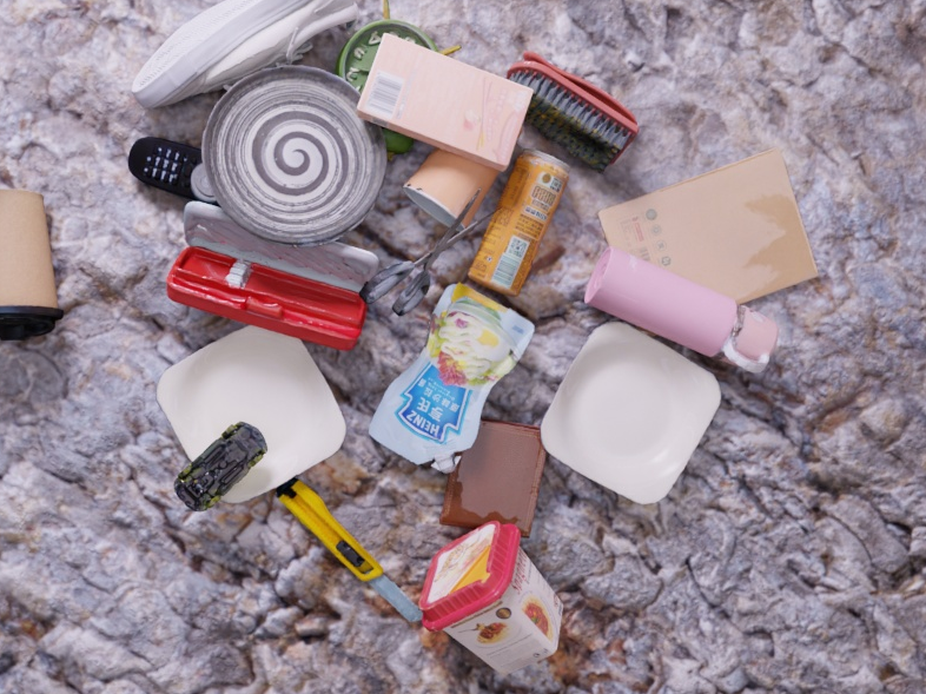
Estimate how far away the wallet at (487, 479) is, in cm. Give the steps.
Opposite edges: (492, 420), (471, 528)
Actual size: about 11.8 cm
Size in the image = sqrt((492 - 471)^2 + (528 - 420)^2) = 110 px
Focal length: about 1080 px
Depth = focal length * actual size / size in the image = 1080 * 11.8 / 110 = 115.9 cm
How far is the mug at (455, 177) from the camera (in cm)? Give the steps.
Opposite edges: (516, 129), (452, 224)
Actual size: about 11.7 cm
Size in the image = sqrt((516 - 452)^2 + (224 - 129)^2) = 115 px
Depth = focal length * actual size / size in the image = 1080 * 11.7 / 115 = 109.9 cm
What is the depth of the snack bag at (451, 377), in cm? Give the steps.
Opposite edges: (495, 301), (407, 460)
Actual size: about 19.0 cm
Size in the image = sqrt((495 - 407)^2 + (460 - 301)^2) = 182 px
Depth = focal length * actual size / size in the image = 1080 * 19.0 / 182 = 112.7 cm
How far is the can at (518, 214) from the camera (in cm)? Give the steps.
Opposite edges: (548, 154), (490, 290)
Actual size: about 15.3 cm
Size in the image = sqrt((548 - 490)^2 + (290 - 154)^2) = 148 px
Depth = focal length * actual size / size in the image = 1080 * 15.3 / 148 = 111.6 cm
